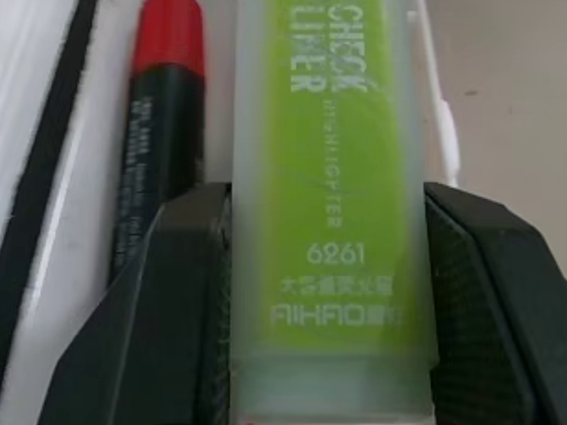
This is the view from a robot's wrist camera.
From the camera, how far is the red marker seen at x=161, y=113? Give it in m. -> Roughly 0.152 metres.
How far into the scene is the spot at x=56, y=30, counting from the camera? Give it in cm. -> Maybe 17.3 centimetres.
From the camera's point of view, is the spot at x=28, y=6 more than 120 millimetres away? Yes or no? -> yes
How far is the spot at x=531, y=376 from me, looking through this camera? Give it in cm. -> It's 6.2 centimetres away.
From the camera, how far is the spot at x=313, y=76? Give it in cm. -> I'd say 9.2 centimetres.
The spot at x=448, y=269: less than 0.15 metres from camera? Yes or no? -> yes
